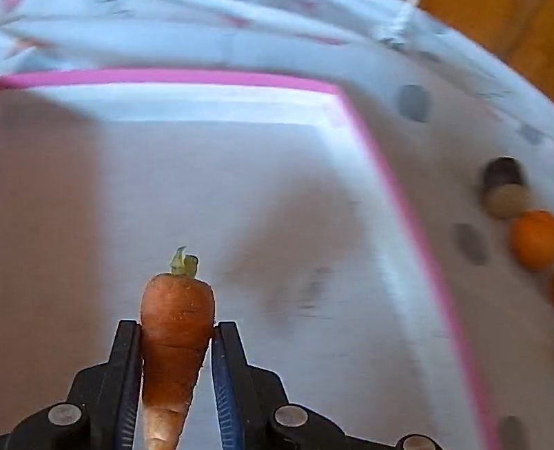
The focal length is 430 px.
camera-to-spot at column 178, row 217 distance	18.1 centimetres
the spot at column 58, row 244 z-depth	15.4 centimetres
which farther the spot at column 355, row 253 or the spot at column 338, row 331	The spot at column 355, row 253
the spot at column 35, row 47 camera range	22.1 centimetres
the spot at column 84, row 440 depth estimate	6.3 centimetres
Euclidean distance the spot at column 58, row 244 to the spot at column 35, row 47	15.4 centimetres
